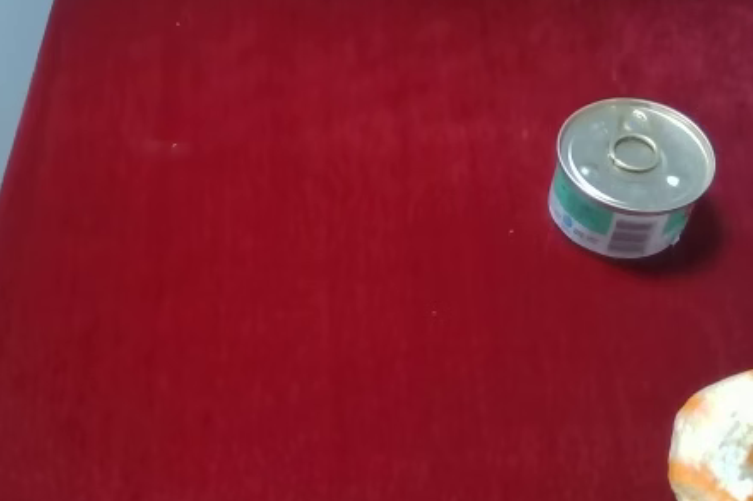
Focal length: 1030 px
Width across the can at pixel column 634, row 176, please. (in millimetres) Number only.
62

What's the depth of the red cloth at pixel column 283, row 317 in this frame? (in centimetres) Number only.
43.3

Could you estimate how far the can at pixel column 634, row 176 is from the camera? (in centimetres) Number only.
43.4

